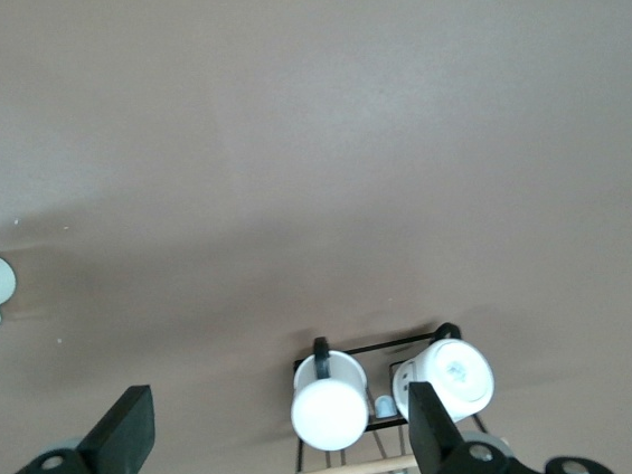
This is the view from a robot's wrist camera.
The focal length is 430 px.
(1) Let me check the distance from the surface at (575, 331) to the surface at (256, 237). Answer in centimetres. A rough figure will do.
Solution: 48 cm
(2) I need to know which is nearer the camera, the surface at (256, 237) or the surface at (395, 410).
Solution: the surface at (395, 410)
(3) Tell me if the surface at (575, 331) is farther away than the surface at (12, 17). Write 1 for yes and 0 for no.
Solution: 1
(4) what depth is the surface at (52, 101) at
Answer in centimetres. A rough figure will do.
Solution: 57 cm
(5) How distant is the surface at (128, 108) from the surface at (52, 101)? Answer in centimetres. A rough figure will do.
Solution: 10 cm
